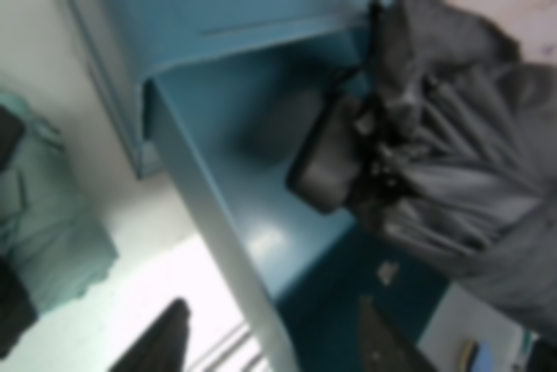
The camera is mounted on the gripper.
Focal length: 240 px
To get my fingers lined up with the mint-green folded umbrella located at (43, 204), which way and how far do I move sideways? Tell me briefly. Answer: Around 17.2 cm to the left.
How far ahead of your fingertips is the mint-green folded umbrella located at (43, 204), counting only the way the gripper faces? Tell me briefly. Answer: Around 8.6 cm to go.
